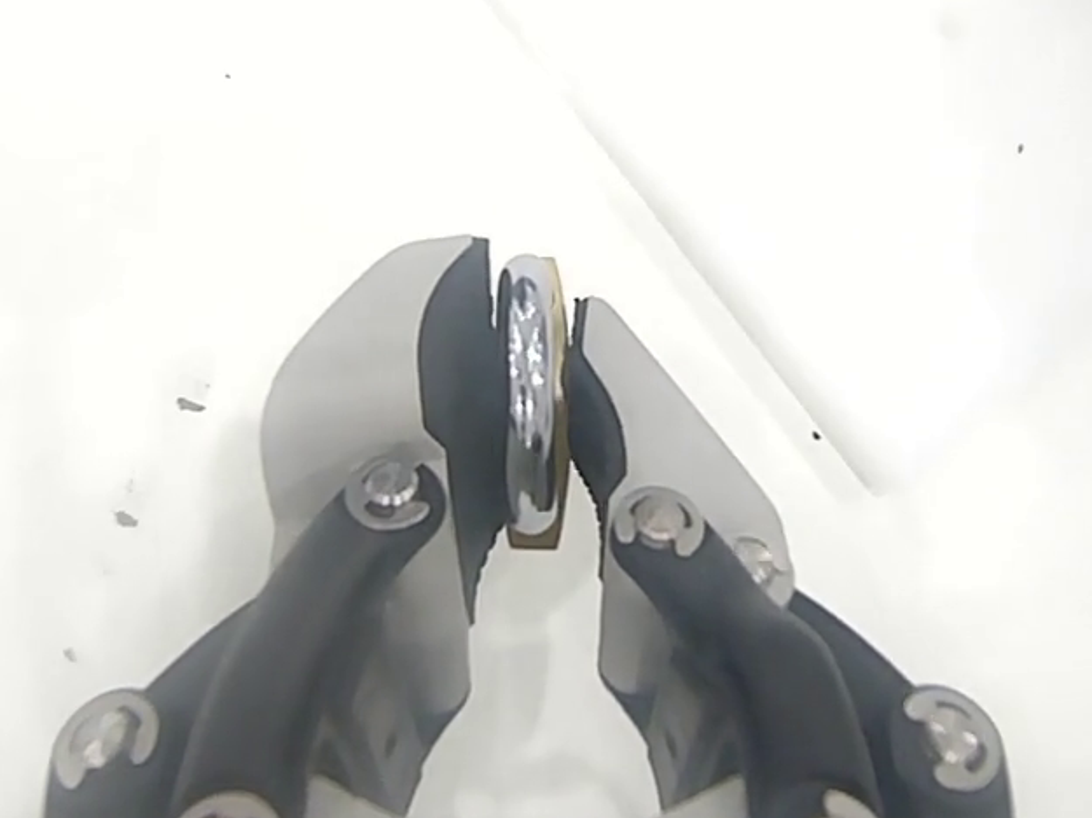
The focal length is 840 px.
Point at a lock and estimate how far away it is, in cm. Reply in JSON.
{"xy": [530, 423], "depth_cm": 10.6}
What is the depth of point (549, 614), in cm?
16.7
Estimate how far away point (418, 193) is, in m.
0.177
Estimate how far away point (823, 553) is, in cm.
17.9
